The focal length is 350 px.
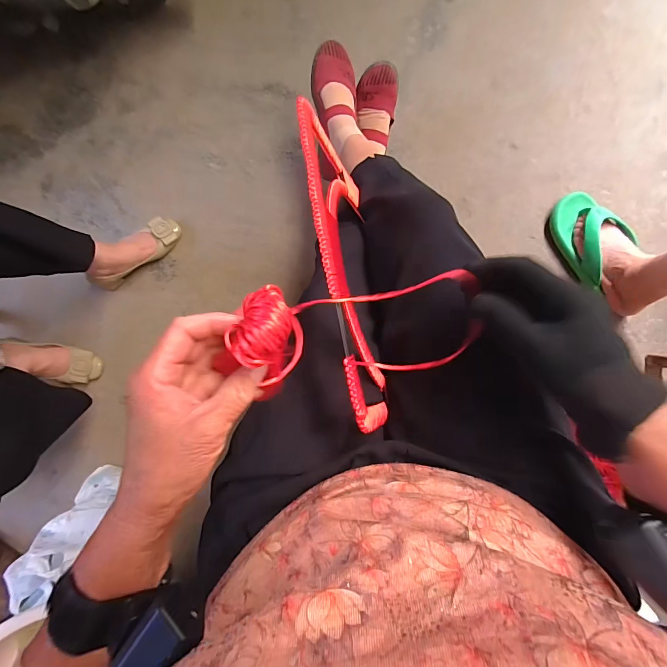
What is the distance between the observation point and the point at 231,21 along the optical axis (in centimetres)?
92.2

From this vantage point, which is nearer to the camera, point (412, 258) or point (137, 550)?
point (137, 550)

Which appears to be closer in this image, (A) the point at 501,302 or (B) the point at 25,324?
(A) the point at 501,302

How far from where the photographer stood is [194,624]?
8.22 inches

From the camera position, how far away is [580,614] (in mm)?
177

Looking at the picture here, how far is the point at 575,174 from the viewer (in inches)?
31.16

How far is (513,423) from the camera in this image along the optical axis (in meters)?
0.288

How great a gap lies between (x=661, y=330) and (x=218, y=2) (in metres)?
1.335

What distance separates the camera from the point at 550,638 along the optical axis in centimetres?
16.5

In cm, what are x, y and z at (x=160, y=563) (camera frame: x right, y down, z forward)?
(-12.1, 16.1, 24.5)

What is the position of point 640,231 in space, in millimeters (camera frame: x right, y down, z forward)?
(673, -224, 764)

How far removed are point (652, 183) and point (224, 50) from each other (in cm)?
109.1

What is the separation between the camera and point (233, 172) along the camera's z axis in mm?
878

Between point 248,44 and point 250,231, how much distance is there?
51.7cm

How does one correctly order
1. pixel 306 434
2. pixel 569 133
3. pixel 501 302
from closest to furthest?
1. pixel 501 302
2. pixel 306 434
3. pixel 569 133

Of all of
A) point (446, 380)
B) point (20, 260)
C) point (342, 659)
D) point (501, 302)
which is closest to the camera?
point (342, 659)

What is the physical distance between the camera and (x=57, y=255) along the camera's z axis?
26.61 inches

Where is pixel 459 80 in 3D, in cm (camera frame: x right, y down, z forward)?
(30.5, -61.3, 84.4)

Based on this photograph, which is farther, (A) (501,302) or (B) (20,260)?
(B) (20,260)

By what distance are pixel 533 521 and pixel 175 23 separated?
4.282ft

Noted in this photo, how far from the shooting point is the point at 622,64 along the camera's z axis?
819mm

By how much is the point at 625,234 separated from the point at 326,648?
0.887m

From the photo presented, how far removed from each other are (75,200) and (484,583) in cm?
114.3
